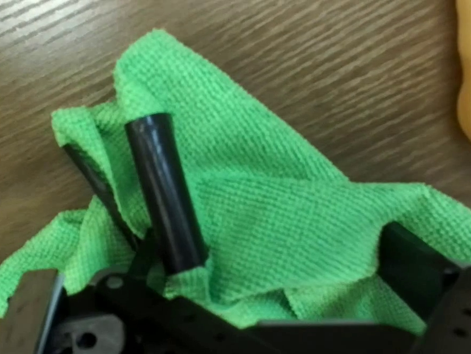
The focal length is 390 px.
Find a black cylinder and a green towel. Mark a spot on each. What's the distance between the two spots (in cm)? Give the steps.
Black cylinder: at (149, 129), depth: about 12.9 cm
Green towel: at (293, 220), depth: about 14.0 cm
Offset across the image: about 5.9 cm
Depth offset = 14.0 - 12.9 = 1.1 cm
Straight-line distance = sqrt(offset across the image^2 + depth offset^2) = sqrt(5.9^2 + 1.1^2) = 6.0 cm
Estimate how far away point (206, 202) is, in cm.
15.1
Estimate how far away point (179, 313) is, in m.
0.09
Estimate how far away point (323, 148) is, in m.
0.16
